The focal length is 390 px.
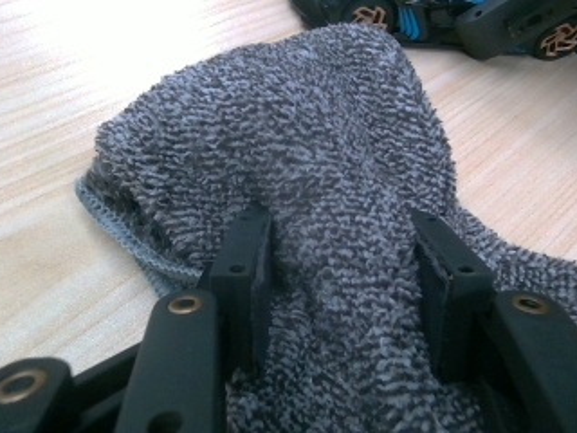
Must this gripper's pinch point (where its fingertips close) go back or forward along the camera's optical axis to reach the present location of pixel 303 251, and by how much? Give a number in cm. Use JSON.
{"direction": "back", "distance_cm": 3.1}

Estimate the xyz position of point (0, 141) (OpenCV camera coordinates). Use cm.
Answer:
(-9.8, -2.5, 13.5)

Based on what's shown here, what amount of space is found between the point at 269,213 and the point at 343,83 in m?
0.040

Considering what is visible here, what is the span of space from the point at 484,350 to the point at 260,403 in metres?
0.044

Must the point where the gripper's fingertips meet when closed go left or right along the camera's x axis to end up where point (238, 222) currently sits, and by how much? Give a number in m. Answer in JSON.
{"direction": "left", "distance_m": 0.023}

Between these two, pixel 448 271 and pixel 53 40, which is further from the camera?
pixel 53 40

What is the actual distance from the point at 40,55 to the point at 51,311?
4.24 inches

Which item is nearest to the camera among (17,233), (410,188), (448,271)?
(448,271)

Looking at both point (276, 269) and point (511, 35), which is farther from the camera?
point (511, 35)

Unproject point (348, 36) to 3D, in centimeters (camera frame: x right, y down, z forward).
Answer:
(1.6, -4.8, 10.5)

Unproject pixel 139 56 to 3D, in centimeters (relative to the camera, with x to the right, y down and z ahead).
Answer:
(-6.1, -6.5, 16.1)

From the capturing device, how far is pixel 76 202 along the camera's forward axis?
4.81 inches

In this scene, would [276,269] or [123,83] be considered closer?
[276,269]

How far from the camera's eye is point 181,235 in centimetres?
9.6

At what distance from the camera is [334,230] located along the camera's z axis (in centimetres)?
8.3

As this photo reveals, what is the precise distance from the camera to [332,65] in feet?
0.336

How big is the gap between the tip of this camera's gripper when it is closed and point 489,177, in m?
0.073

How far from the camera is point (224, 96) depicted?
0.307 feet

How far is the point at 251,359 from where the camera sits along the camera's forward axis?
0.235ft

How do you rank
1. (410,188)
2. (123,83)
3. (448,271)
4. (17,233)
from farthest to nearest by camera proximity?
(123,83) → (17,233) → (410,188) → (448,271)

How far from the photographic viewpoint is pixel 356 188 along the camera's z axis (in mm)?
87

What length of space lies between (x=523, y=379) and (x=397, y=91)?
7.2 centimetres

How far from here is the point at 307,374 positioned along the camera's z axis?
0.258ft

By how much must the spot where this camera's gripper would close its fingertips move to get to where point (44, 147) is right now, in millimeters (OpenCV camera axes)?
(-96, -31, 22)

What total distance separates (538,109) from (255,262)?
15.6cm

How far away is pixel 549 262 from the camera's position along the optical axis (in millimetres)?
107
